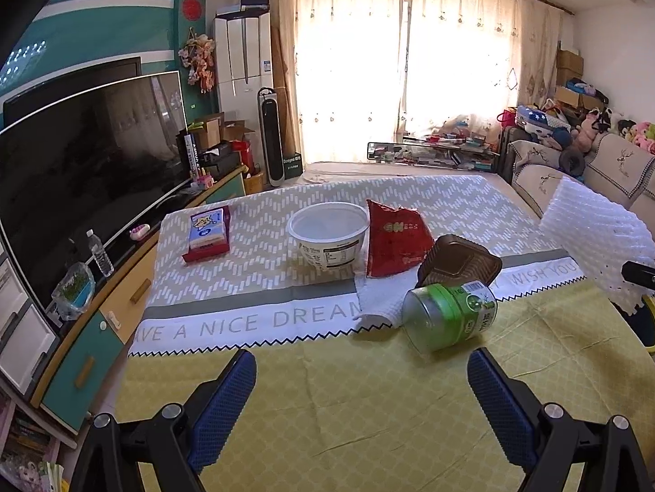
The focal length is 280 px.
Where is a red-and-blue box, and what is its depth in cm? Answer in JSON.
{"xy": [208, 227], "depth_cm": 34.6}
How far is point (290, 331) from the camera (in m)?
0.25
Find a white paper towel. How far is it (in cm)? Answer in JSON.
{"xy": [378, 300], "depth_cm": 27.9}
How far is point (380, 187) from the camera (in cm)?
46.3
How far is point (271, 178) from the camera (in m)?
2.33
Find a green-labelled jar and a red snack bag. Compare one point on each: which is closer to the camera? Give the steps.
Green-labelled jar: at (446, 318), depth ≈ 20.4 cm
Red snack bag: at (394, 243), depth ≈ 29.3 cm
Comparison: 20.4 < 29.3
Answer: green-labelled jar
